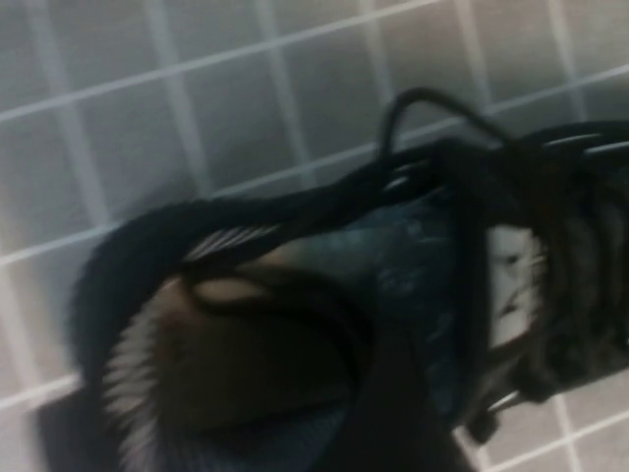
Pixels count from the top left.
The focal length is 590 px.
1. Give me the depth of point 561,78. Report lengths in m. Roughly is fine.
Estimated at 0.25 m.
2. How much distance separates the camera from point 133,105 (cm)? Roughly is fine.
Somewhere near 22 cm.
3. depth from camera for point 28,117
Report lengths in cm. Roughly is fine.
About 21 cm from the camera.
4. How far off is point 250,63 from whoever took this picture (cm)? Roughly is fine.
23 cm from the camera.
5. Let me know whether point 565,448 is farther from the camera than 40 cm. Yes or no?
no
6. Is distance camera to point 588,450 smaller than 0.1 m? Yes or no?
no
